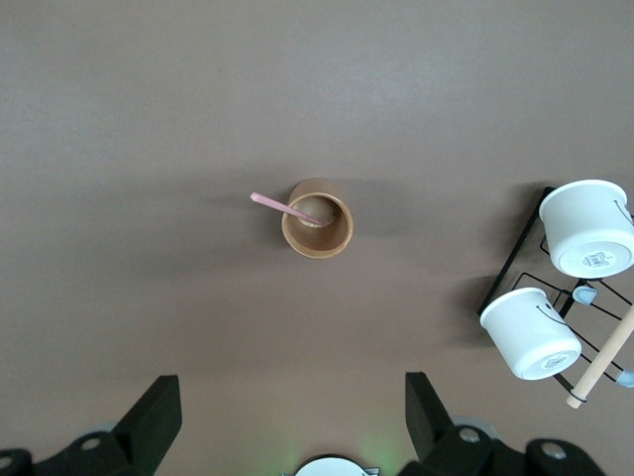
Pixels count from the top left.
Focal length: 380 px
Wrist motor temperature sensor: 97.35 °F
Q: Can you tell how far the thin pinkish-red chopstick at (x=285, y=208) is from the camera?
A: Close to 0.419 metres.
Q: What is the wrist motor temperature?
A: 97.35 °F
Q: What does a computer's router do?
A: A router passes data between networks, such as a home network and the internet.
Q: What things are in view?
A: A brown cup, a pink stick, two white cups, a black wire rack with a pale wooden bar, and dark gripper parts are in view.
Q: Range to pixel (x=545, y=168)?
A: The depth is 0.549 metres.
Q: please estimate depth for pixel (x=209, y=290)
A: It's 0.600 metres away.
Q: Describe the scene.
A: A plain greyish-brown surface holds a brown cup with a thin pink stick in it. On the right, two white cups hang on a black wire rack with a pale wooden handle or bar. Dark gripper parts show along the bottom edge.
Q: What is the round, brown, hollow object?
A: A cup
